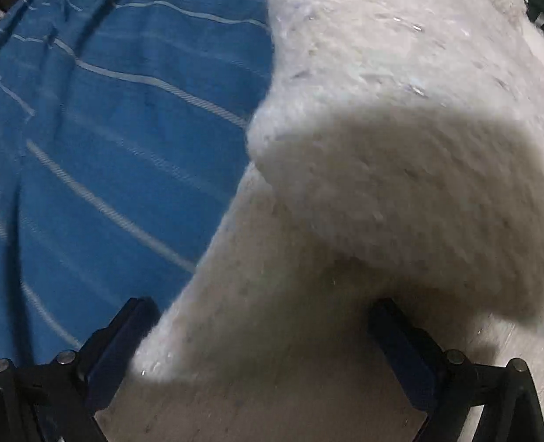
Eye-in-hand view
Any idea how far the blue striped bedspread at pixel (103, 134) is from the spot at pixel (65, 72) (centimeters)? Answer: Roughly 7.9 cm.
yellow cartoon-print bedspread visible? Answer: No.
